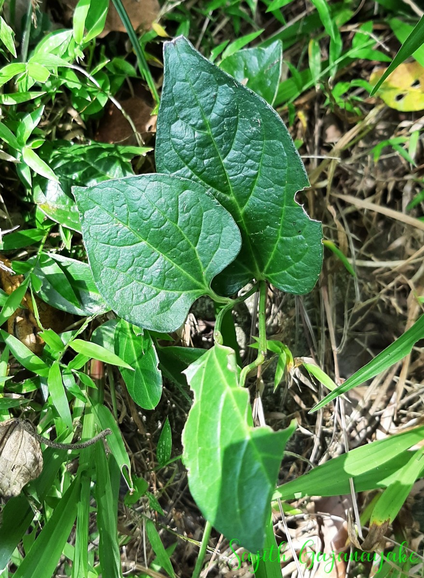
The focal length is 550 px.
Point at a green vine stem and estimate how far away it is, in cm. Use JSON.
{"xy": [260, 335], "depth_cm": 19.6}
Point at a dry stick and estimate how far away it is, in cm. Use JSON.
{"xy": [340, 399], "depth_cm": 24.9}
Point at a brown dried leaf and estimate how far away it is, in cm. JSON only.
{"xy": [122, 126], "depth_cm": 24.0}
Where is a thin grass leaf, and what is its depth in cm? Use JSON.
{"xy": [59, 393], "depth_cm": 19.9}
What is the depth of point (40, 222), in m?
0.222
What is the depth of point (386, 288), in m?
0.266
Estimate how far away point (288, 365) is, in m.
0.217
